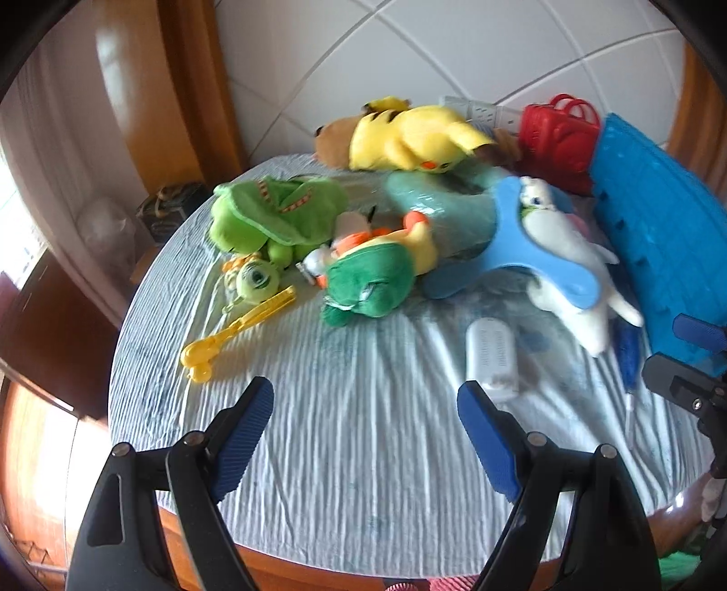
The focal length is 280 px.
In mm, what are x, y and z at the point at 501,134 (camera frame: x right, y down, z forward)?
(346, -430, 533)

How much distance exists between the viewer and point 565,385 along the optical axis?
0.311m

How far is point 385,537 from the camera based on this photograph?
8.96 inches

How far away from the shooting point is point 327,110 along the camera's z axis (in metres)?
0.676

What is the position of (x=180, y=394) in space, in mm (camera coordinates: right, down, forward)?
(-267, 128, 329)

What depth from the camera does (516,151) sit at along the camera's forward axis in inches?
20.89

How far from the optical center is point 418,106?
0.635 m

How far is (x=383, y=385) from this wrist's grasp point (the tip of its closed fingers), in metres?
0.215

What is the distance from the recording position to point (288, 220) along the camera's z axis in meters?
0.392

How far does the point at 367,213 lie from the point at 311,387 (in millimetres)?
355

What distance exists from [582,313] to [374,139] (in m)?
0.437

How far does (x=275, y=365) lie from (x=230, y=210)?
230 mm

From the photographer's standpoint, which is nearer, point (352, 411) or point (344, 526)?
point (344, 526)

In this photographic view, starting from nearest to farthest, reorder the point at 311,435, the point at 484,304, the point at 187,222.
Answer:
the point at 311,435 < the point at 484,304 < the point at 187,222

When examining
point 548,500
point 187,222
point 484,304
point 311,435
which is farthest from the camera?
point 187,222

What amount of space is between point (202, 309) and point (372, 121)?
44.1 centimetres

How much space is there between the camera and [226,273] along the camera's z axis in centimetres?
45.4

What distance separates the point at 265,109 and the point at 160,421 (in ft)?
2.842

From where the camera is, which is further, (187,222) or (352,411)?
(187,222)

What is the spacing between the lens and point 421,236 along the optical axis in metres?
0.364

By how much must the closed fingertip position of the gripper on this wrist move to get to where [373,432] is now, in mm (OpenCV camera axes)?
(13, 111, 172)

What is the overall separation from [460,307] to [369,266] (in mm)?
170

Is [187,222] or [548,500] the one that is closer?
[548,500]

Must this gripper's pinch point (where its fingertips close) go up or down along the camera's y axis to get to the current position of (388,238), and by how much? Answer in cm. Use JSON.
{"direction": "up", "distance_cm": 12.4}

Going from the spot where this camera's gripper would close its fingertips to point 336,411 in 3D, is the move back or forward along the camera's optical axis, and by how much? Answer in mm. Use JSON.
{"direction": "forward", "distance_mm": 189}

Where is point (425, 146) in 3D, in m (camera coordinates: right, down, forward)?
(0.102, -0.261, 0.393)

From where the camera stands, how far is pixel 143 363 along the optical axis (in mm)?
357
